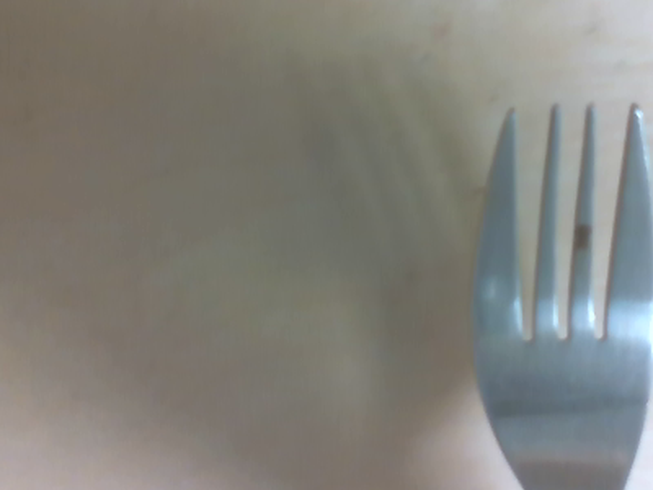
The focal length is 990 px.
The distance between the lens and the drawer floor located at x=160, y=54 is 168 mm.
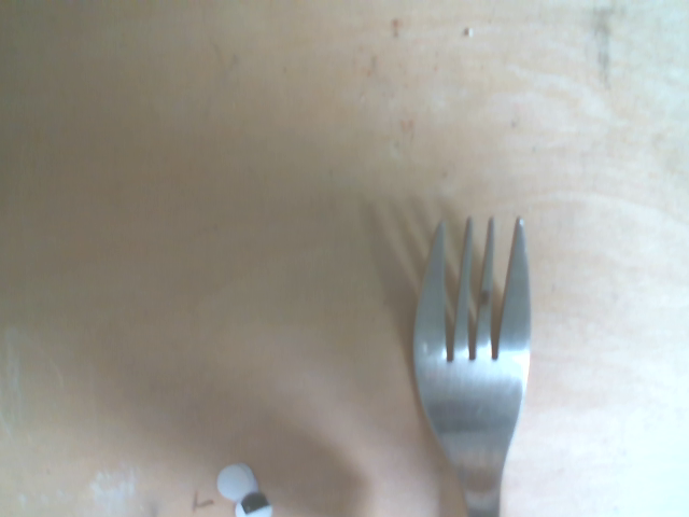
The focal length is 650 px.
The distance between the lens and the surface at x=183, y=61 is 158 mm.
